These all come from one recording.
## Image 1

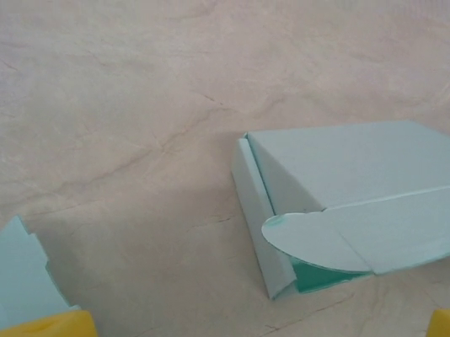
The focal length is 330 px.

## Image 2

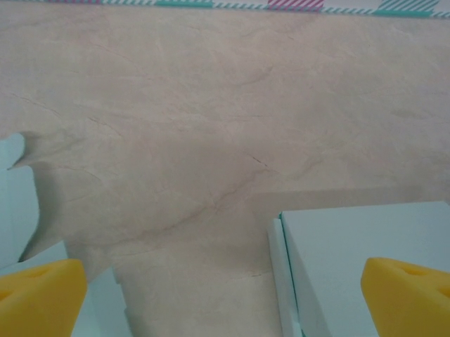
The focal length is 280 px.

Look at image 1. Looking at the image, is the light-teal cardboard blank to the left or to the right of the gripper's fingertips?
Left
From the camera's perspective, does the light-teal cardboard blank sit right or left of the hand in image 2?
Left
